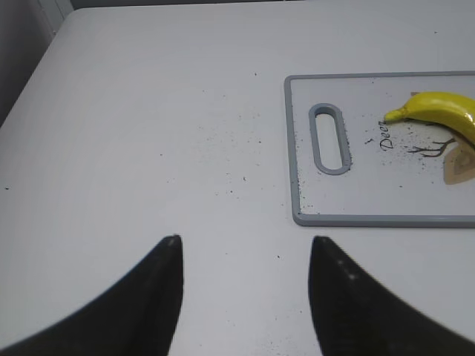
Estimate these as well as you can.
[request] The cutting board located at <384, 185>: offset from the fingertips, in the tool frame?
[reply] right 14.9 cm; down 8.1 cm; forward 25.4 cm
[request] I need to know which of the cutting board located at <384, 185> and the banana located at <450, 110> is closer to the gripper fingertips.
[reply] the cutting board
